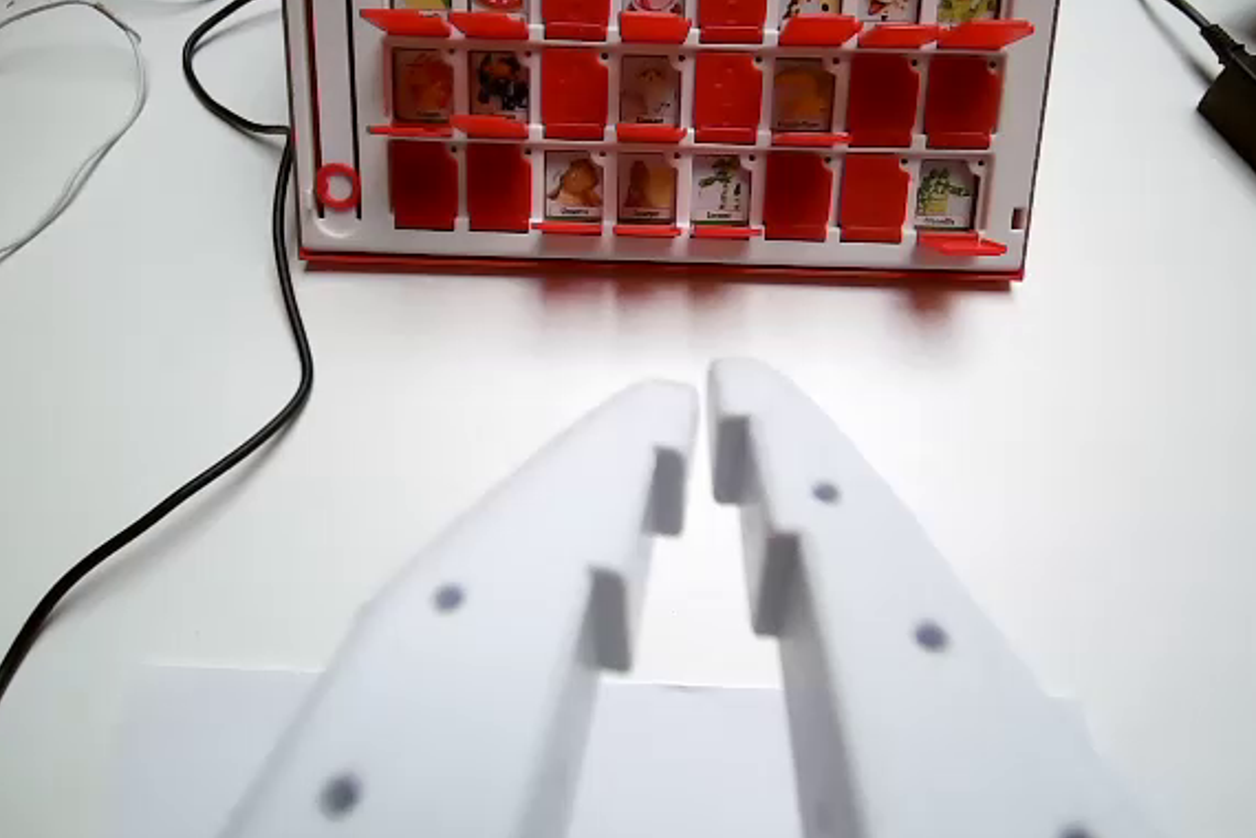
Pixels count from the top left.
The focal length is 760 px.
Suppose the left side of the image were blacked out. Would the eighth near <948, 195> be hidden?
No.
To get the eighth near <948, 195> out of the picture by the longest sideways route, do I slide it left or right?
Left.
